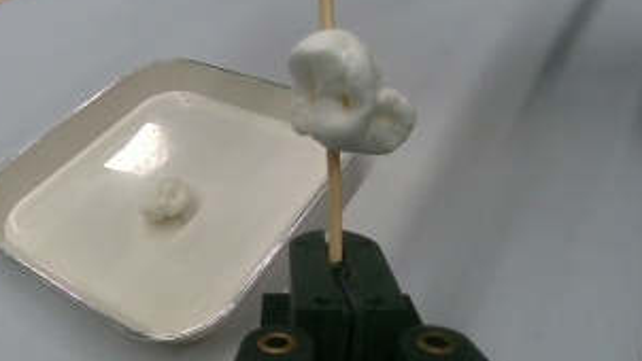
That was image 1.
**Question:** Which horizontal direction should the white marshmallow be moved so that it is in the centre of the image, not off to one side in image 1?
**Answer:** right

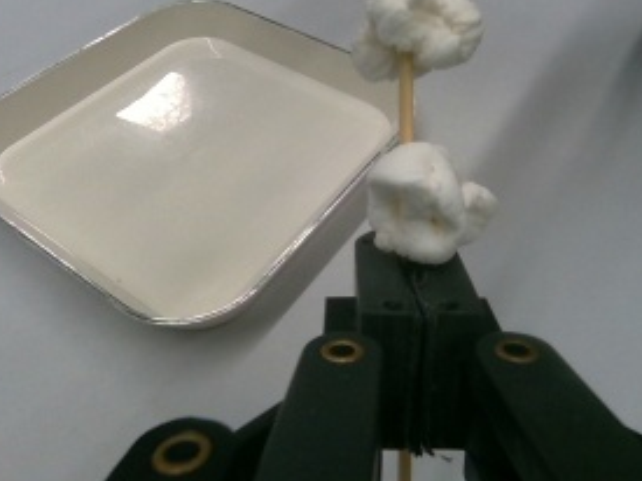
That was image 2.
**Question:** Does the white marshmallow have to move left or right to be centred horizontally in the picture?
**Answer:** left

